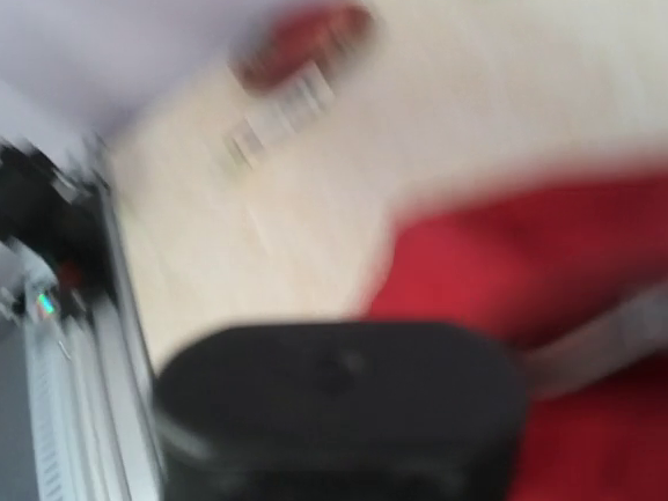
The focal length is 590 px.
I want the depth gap: how far behind pixel x=513, y=91 is pixel x=465, y=16? Reply in plain English. -> The gap is 87 mm.
Looking from the camera, how much further away is pixel x=161, y=198 than pixel x=347, y=205? Reply in plain English. -> Around 130 mm deeper.
Give the depth of pixel x=329, y=170 relative to the camera. Reply in plain English. -> About 478 mm.
Distance of pixel x=365, y=147 from the lens? Reply in plain English. -> That's 475 mm.
Estimate the distance between the camera and pixel x=252, y=270. Reply in plain English. -> The depth is 451 mm.
So how far is pixel x=513, y=91 from pixel x=465, y=16? Reply in plain English. -> I get 131 mm.
